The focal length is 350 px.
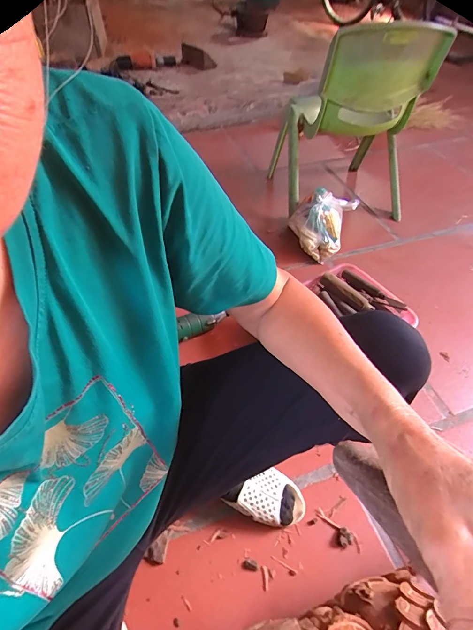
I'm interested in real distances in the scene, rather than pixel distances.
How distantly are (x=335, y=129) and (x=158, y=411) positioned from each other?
2.769ft

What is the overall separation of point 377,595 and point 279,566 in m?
0.22

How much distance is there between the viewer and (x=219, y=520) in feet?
1.93

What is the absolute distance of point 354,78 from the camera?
31.66 inches

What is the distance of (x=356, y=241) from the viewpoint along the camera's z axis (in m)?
1.13

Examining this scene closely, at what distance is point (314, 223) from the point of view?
0.93 meters

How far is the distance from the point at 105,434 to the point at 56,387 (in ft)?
0.21

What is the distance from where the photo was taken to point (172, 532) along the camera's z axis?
1.884 ft

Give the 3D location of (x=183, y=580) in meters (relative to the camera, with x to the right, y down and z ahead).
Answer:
(-0.080, 0.402, 0.535)

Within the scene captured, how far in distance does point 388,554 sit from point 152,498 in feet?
1.46

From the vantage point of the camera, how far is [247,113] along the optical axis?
1390 mm

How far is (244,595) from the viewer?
1.726 feet

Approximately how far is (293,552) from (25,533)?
461mm

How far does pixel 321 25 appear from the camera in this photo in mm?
2019

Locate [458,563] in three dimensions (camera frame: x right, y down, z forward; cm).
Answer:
(10.2, 11.4, 16.2)

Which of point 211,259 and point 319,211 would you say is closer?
point 211,259

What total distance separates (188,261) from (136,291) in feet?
0.16

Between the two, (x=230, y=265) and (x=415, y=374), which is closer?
(x=230, y=265)

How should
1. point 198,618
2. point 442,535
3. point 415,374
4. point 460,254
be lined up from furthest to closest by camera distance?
point 460,254, point 198,618, point 415,374, point 442,535

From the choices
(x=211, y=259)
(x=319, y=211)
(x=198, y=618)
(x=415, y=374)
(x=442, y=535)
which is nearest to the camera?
(x=442, y=535)

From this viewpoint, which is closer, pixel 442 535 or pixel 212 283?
pixel 442 535

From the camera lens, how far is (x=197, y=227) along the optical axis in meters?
0.26

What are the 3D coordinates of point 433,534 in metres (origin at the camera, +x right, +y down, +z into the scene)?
(0.095, 0.106, 0.172)
